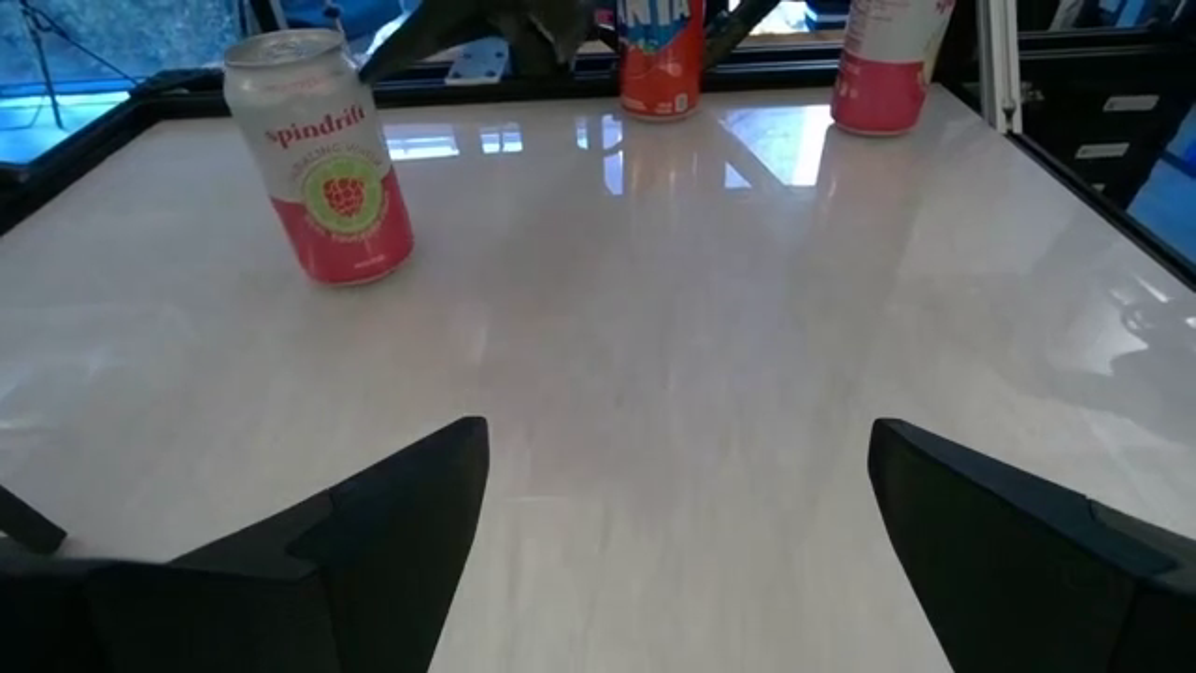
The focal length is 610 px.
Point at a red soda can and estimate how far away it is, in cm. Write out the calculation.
Pixel: (894, 28)
Edge pixels: (843, 54), (931, 71)
Size in the image = sqrt((931 - 843)**2 + (71 - 54)**2) = 90 px
Actual size ~ 6.3 cm
Depth = focal length * actual size / size in the image = 610 * 6.3 / 90 = 42.7 cm
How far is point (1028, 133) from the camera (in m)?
0.580
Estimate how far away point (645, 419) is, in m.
0.271
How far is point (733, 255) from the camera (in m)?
0.362
